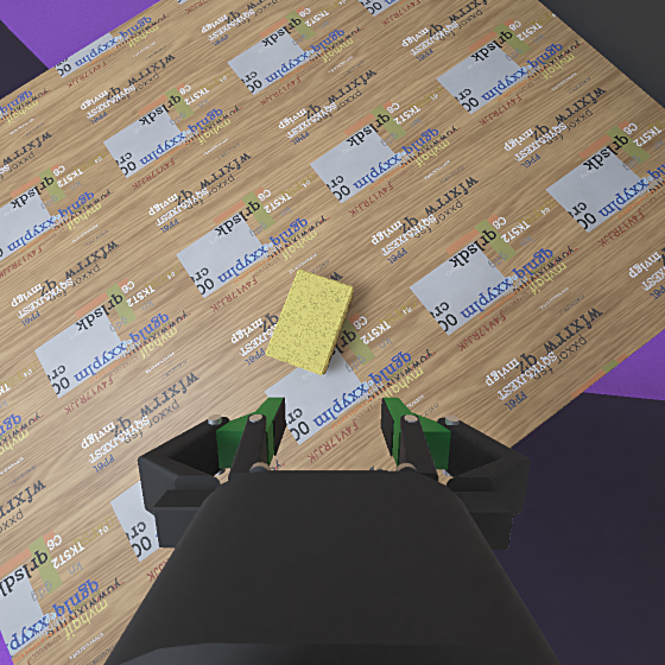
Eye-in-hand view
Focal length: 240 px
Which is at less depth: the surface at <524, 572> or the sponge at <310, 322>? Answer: sponge at <310, 322>
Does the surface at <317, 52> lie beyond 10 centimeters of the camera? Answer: Yes
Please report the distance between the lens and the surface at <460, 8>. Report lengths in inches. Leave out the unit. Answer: 13.1
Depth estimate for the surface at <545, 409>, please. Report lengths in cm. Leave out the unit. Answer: 25.5
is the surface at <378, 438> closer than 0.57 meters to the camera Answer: Yes
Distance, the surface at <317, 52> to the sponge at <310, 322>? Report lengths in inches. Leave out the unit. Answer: 15.1
